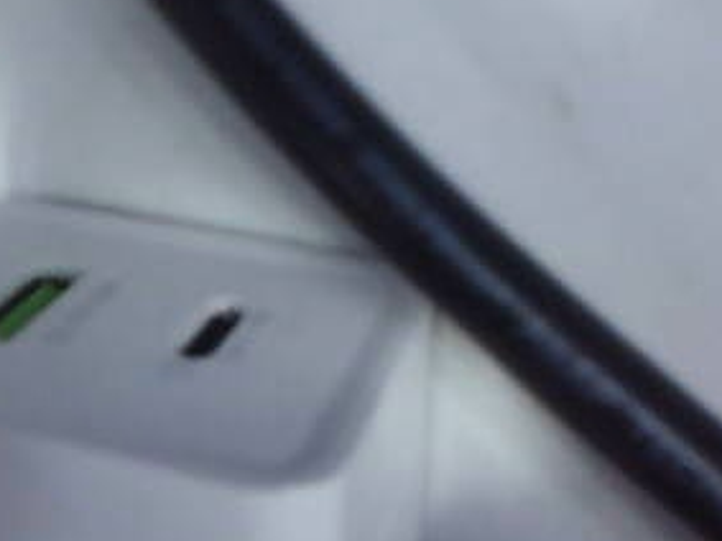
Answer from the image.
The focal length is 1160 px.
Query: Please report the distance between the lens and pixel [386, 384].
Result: about 8.1 cm
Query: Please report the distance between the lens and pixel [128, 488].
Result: about 7.0 cm
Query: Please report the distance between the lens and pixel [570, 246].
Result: about 9.1 cm
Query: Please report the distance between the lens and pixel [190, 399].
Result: about 7.5 cm
